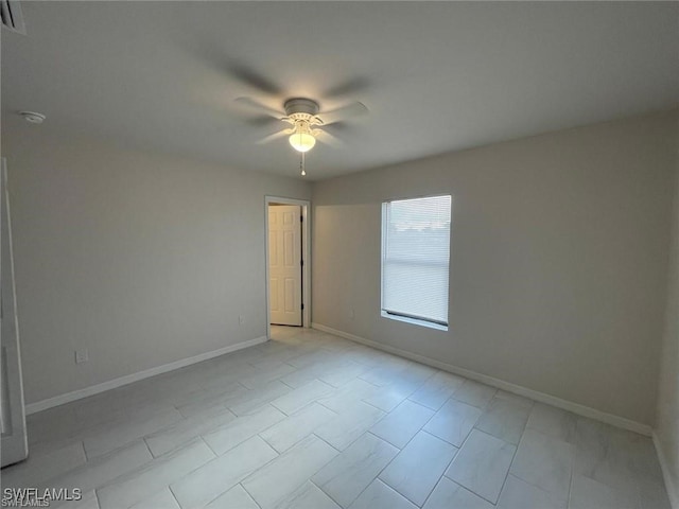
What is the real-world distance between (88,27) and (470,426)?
334cm

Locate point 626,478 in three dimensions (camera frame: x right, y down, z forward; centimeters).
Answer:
(177, 138, 169)

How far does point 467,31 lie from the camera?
1.24 m

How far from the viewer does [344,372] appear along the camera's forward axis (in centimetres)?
309

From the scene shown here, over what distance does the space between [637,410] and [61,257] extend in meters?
4.95

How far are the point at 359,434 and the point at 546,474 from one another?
3.97 feet

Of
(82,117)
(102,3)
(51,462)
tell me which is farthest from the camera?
(82,117)

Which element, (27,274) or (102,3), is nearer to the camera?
(102,3)

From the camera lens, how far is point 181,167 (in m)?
3.18

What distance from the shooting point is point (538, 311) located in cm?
252

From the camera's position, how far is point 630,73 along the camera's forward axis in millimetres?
1537

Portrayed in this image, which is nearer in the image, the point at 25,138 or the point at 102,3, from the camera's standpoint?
the point at 102,3

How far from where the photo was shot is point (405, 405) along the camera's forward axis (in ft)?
8.10

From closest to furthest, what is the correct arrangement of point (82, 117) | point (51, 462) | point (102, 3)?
point (102, 3), point (51, 462), point (82, 117)

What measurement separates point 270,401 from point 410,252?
89.2 inches

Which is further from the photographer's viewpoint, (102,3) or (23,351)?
(23,351)

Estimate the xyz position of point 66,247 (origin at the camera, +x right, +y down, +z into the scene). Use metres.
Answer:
(-2.48, -0.06, 2.50)

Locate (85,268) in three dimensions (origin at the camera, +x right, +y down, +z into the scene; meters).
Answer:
(-2.41, 0.14, 2.60)

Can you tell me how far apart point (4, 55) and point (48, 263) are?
173cm

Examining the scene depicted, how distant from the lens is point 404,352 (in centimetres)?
351

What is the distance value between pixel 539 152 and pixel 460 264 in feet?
4.09

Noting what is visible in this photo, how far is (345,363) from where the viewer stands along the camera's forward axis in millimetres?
3336

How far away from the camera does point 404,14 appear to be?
114 centimetres
